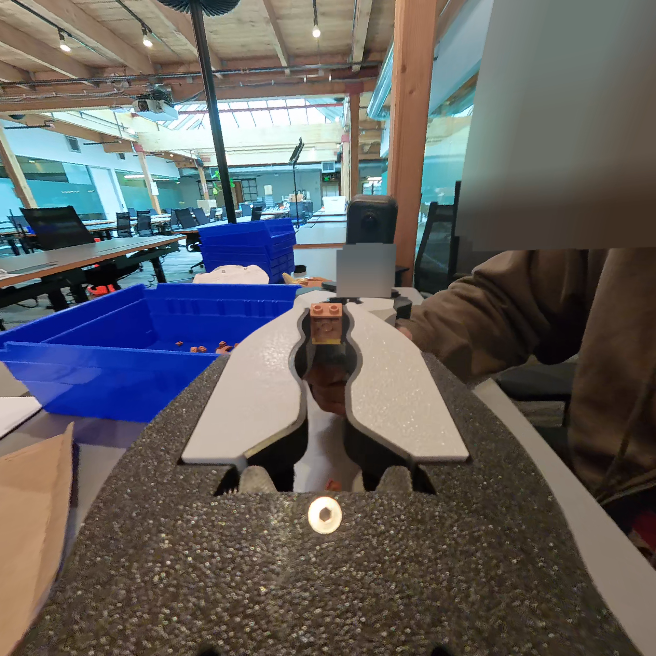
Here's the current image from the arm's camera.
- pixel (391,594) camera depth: 4.1 cm
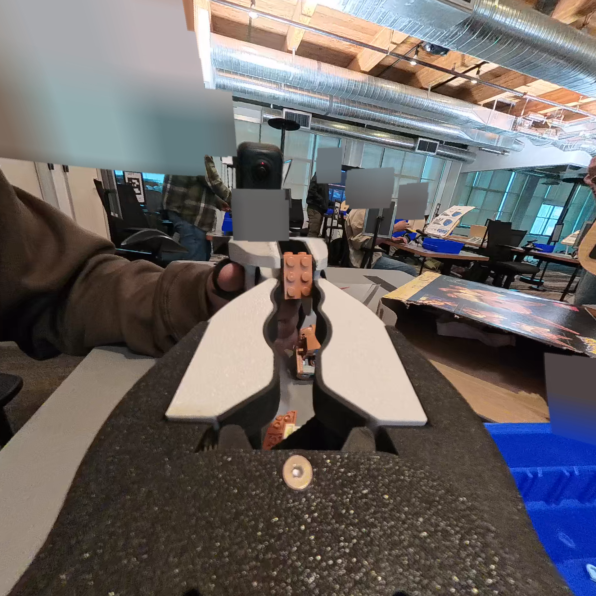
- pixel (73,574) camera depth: 3.8 cm
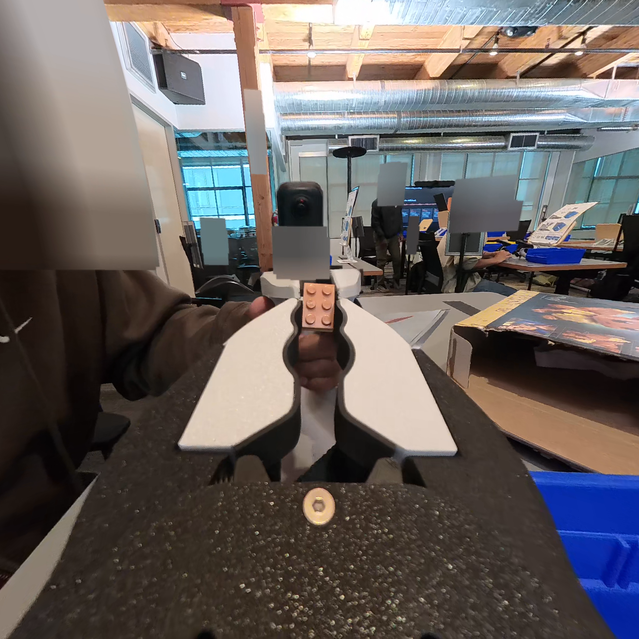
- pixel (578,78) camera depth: 424.2 cm
